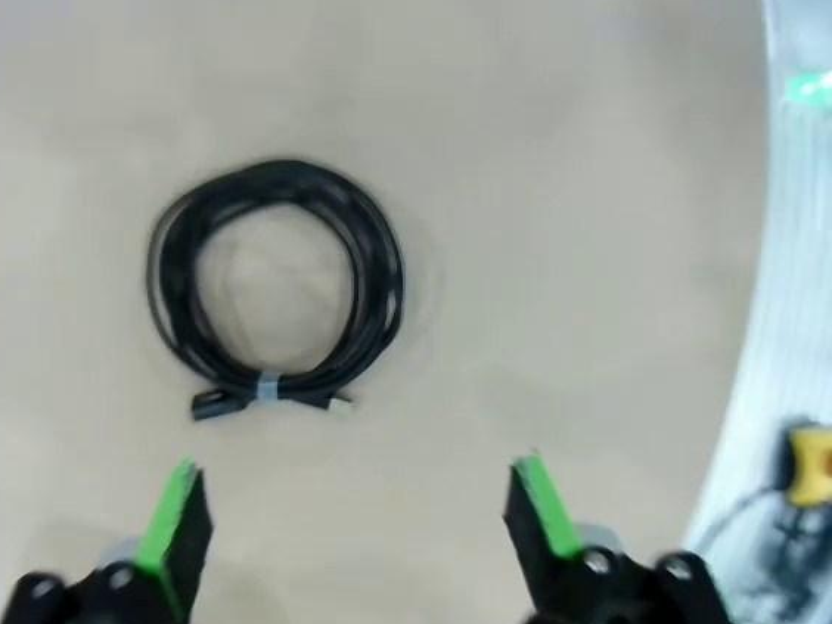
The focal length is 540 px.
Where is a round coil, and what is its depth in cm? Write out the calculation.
Pixel: (275, 283)
Endpoints: (265, 162), (285, 400)
Size in the image = √((285 - 265)² + (400 - 162)²) = 239 px
Actual size ≈ 13.0 cm
Distance = focal length · actual size / size in the image = 540 · 13.0 / 239 = 29.4 cm
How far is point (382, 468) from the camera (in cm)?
31.3
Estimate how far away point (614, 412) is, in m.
0.31
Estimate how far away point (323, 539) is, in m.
0.32
